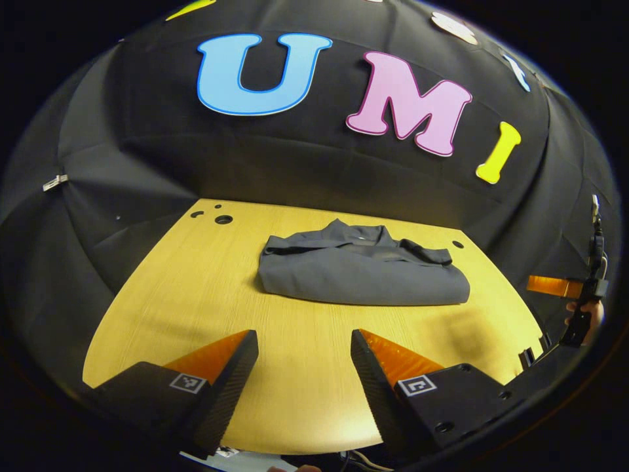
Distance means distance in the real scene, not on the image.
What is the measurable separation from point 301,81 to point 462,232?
90.3 centimetres

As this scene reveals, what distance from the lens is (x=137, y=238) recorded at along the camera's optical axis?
1.793ft

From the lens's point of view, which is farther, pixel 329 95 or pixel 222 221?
pixel 222 221

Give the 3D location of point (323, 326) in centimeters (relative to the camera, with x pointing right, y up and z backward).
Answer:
(1.6, -17.9, -33.6)

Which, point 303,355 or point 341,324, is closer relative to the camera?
point 303,355

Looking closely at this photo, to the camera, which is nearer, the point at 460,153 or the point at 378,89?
the point at 378,89

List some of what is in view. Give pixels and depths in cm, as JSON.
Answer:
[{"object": "wooden table", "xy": [196, 295], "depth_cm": 34.1}, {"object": "folded dark grey collared garment", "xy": [361, 275], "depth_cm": 40.3}]

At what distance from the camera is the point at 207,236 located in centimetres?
51.2

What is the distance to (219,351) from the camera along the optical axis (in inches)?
4.04

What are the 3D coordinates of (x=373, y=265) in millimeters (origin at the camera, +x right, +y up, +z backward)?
(129, -71, -437)

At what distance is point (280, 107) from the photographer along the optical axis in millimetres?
418

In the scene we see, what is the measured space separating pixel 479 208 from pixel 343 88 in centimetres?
73.9

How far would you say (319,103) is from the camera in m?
0.422

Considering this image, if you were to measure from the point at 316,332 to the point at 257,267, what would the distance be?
203 millimetres

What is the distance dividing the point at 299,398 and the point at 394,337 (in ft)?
0.697

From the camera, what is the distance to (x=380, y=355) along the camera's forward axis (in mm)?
102

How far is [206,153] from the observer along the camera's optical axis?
50.8 centimetres

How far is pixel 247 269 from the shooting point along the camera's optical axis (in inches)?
16.99
